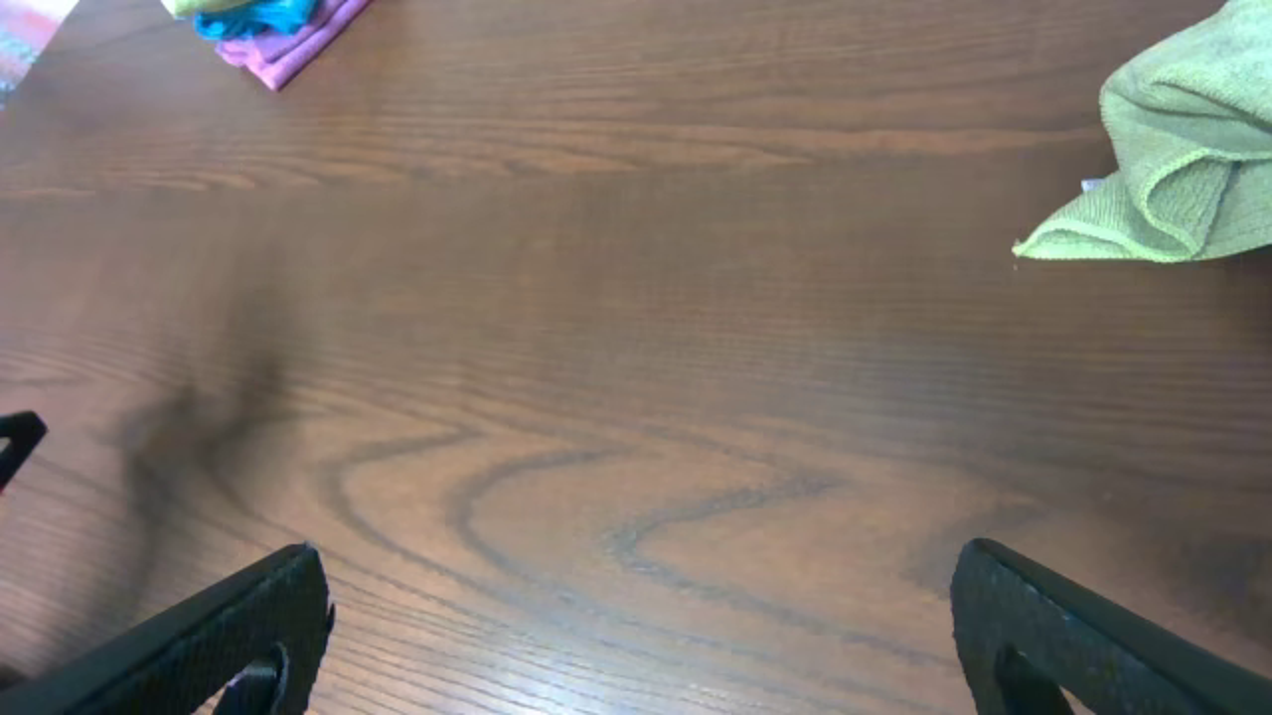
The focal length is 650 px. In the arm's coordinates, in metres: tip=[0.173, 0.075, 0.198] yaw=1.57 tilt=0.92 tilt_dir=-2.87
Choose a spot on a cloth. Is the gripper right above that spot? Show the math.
Cloth: pixel (1177, 209)
Spot straight below the gripper: (793, 635)
Gap right in the image ~ 0.179 m
Gap up in the image ~ 0.162 m
Image right, in the arm's axes = (cos(yaw), sin(yaw)) = (cos(1.57), sin(1.57)) = (0.001, 1.000)
Image up, in the arm's axes = (-sin(yaw), cos(yaw)) = (-1.000, 0.001)
Move = gap right * image right + gap up * image up = 0.179 * (0.001, 1.000) + 0.162 * (-1.000, 0.001) = (-0.162, 0.179) m
Target = tip + move = (0.173, 0.075) + (-0.162, 0.179) = (0.011, 0.254) m
Length of the move = sqrt((-0.162)**2 + 0.179**2) = 0.241 m
Lined up (within 0.02 m)? 0.241 >= 0.02, so no
